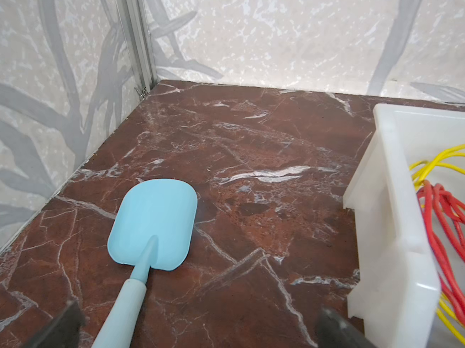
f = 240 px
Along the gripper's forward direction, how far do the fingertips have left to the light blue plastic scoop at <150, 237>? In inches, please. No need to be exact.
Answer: approx. 4 in
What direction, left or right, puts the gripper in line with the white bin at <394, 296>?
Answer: right
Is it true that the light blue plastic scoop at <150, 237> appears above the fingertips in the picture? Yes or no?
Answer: yes
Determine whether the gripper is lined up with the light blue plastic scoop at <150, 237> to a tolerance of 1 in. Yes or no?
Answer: no
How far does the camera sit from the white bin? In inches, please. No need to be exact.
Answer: approx. 5 in
